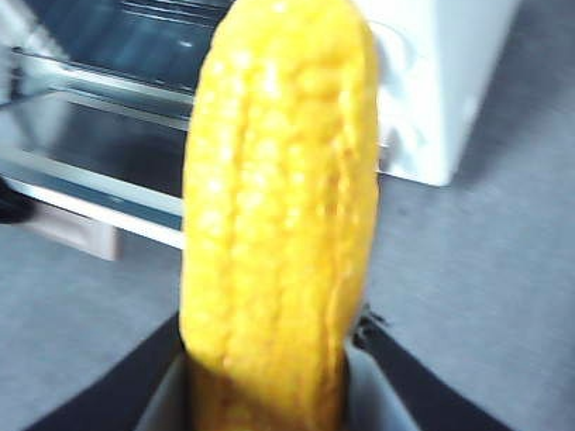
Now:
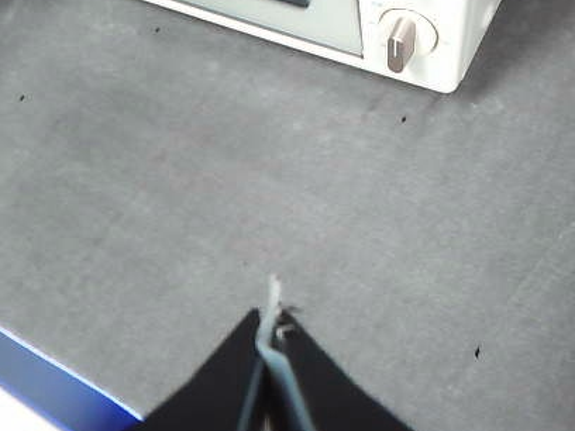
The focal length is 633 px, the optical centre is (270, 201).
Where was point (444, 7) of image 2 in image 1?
[422, 112]
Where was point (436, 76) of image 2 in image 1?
[426, 172]
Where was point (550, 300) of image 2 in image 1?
[568, 396]
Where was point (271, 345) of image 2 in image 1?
on the gripper
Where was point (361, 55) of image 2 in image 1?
hidden
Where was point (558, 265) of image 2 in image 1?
[573, 357]
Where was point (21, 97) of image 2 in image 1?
hidden
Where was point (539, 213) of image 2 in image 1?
[547, 302]
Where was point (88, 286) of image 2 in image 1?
hidden
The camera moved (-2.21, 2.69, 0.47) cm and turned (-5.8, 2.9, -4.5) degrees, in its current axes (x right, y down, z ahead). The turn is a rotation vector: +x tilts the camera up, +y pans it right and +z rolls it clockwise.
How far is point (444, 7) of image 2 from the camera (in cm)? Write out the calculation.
In image 1: (422, 112)
Lens distortion: small
Corrected for the turn = (422, 112) rotated by (5.8, -2.9, 4.5) degrees = (400, 58)
Disparity in y = 58 - 7 = 51 px
Pixels from centre = 58 - 201 = -143 px
Depth = (focal length * move down - pixels from centre * move ahead) / disparity = (633 * 2.69 - (-143) * 0.47) / 51 = (1702.77 - (-67.21)) / 51 = 1769.98 / 51 = 34.7 cm
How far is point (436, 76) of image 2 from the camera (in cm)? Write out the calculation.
In image 1: (426, 172)
Lens distortion: small
Corrected for the turn = (426, 172) rotated by (5.8, -2.9, 4.5) degrees = (398, 119)
Disparity in y = 119 - 76 = 43 px
Pixels from centre = 119 - 201 = -82 px
Depth = (focal length * move down - pixels from centre * move ahead) / disparity = (633 * 2.69 - (-82) * 0.47) / 43 = (1702.77 - (-38.54)) / 43 = 1741.31 / 43 = 40.5 cm
